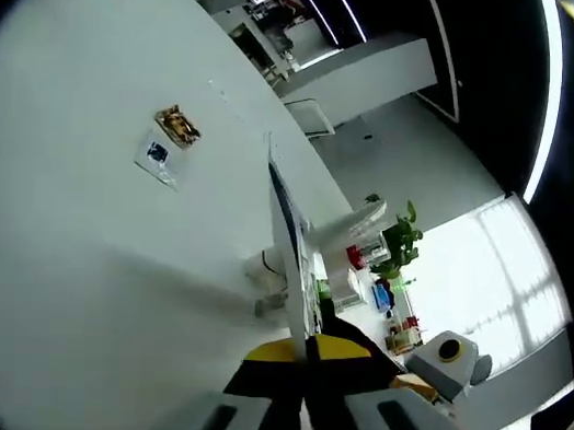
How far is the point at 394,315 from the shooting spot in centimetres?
117.9

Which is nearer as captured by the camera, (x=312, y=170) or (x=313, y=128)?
(x=312, y=170)

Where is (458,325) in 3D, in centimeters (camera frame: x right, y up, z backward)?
(169.1, -107.0, -162.0)

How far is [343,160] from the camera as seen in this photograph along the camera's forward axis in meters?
3.306

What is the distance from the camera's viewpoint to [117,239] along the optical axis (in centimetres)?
14.7

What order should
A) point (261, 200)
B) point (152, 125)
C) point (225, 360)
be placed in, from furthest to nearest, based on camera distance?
point (261, 200) > point (152, 125) > point (225, 360)

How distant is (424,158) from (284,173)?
2.862m

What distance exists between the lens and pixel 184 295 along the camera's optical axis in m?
0.184

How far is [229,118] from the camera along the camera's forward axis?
16.87 inches

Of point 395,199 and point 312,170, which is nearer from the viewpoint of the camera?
point 312,170

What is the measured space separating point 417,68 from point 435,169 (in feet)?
4.563

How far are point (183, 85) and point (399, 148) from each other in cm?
321.9

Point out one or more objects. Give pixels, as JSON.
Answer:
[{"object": "sachet", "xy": [295, 256]}]

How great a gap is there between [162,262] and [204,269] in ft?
0.165

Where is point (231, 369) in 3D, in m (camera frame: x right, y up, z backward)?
(-0.056, -0.148, -0.184)

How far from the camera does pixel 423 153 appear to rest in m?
2.697

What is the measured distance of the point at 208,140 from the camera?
330 mm

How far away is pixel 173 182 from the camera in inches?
9.17
